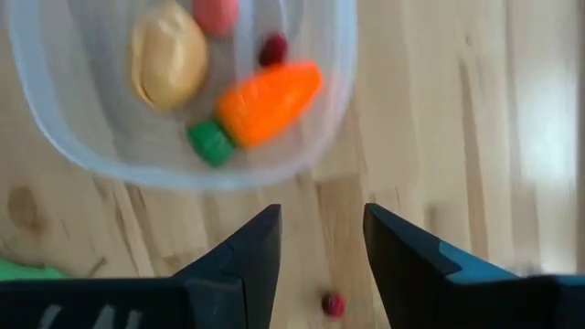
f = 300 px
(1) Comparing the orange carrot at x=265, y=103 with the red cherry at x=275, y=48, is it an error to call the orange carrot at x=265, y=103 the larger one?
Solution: no
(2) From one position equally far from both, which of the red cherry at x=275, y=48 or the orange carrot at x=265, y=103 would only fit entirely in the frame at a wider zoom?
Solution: the orange carrot
